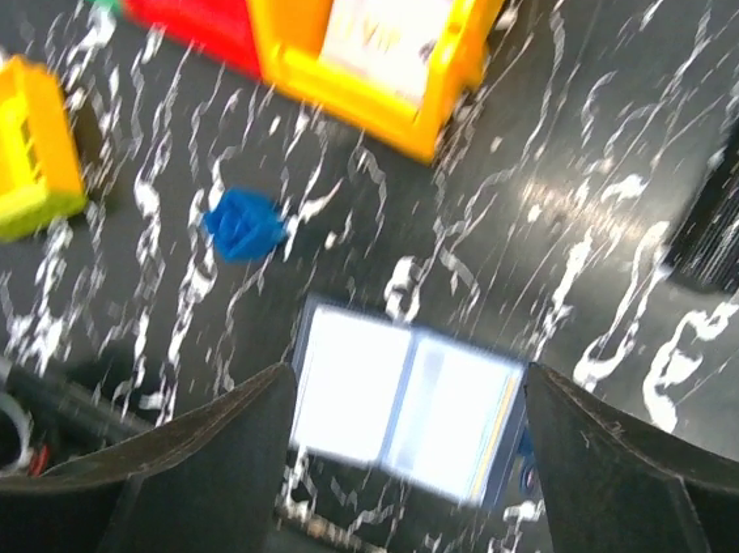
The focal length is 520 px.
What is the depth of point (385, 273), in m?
0.343
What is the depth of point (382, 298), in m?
0.345
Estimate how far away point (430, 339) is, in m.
0.327
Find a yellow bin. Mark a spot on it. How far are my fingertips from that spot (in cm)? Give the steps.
Where the fingertips would meet: at (408, 378), depth ~ 14.9 cm
Yellow bin: at (39, 190), depth ~ 37.5 cm
Ahead = object depth - fingertip depth = 37.5 - 14.9 = 22.6 cm
Right of the fingertips ~ -27.5 cm
Down from the fingertips ~ -10.8 cm
Straight-line distance = sqrt(ahead**2 + right**2 + down**2) = sqrt(22.6**2 + (-27.5)**2 + (-10.8)**2) = 37.2 cm
